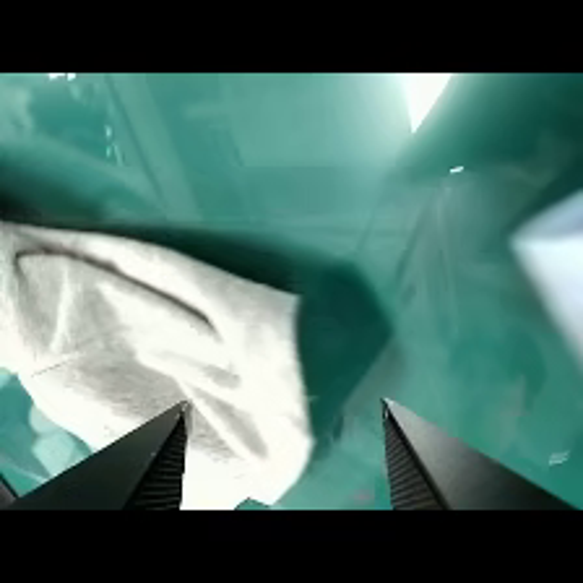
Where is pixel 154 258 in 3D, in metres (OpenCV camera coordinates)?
(-0.041, -0.027, 0.249)

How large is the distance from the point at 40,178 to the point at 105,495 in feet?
0.640

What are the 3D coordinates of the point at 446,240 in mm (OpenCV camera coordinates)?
(62, -27, 192)

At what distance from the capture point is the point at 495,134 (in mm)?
164

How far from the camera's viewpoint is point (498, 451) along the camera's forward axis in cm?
24.4

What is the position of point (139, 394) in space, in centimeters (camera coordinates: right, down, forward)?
(-5.4, 3.3, 28.4)

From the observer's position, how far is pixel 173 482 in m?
0.150

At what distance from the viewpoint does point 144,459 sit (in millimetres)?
129

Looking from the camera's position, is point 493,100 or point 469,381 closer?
point 493,100

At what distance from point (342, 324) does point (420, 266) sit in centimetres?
4.6

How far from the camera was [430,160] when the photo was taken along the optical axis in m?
0.177

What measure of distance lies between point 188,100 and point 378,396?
14.3 centimetres

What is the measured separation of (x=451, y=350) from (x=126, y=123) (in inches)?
5.80

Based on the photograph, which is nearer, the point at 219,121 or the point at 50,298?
the point at 219,121

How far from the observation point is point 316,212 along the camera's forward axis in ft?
0.688

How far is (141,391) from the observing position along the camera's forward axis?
0.284 metres

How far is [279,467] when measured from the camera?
0.275 meters

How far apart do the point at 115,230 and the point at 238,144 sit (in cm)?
8.6

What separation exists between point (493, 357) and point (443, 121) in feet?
0.292

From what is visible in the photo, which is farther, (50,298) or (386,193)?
(50,298)

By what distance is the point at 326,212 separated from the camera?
207 millimetres
